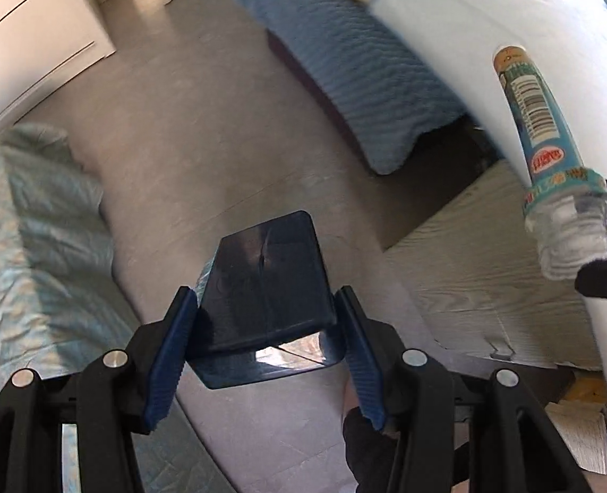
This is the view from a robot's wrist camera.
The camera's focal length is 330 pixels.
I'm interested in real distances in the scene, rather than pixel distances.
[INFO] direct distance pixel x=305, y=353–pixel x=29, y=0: 56.6 inches
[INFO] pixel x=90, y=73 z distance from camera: 41.8 inches
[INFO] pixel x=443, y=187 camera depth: 39.4 inches
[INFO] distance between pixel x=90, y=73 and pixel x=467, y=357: 71.3 inches
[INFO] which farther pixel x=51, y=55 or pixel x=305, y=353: pixel x=51, y=55
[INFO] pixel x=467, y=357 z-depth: 34.9 inches
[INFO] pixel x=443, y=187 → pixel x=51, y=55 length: 63.9 inches
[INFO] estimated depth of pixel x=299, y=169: 39.1 inches
